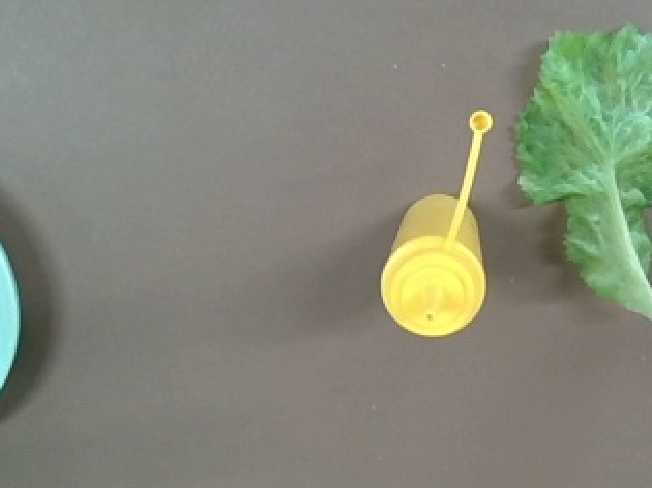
- camera to pixel [466, 422] distance pls
[cm] Answer in JSON.
- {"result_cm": 51.5}
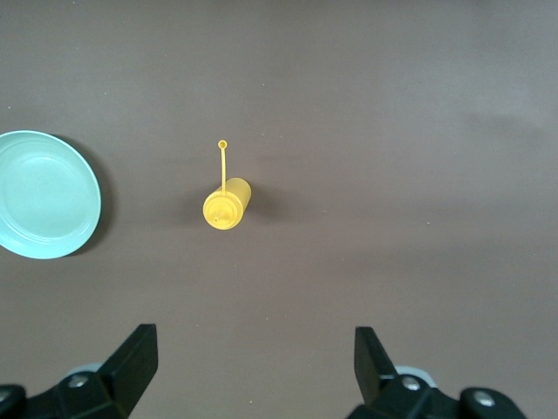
- camera to pixel [145, 43] distance pls
[cm] Answer in JSON.
- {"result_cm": 49.0}
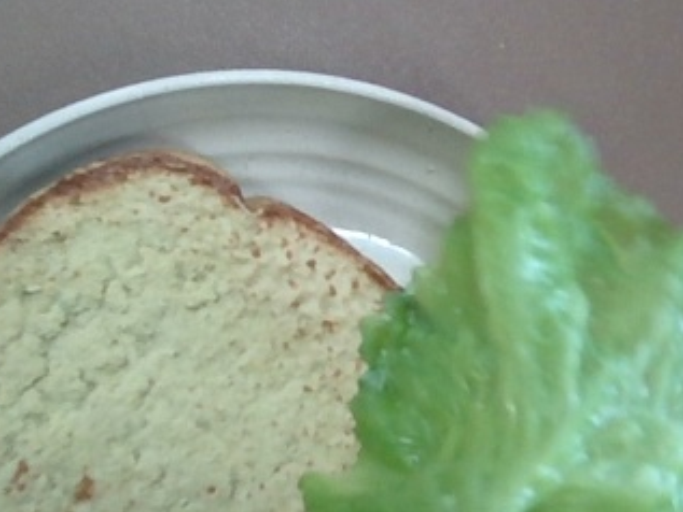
- camera to pixel [276, 145] distance pls
[cm] Answer in JSON.
- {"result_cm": 20.6}
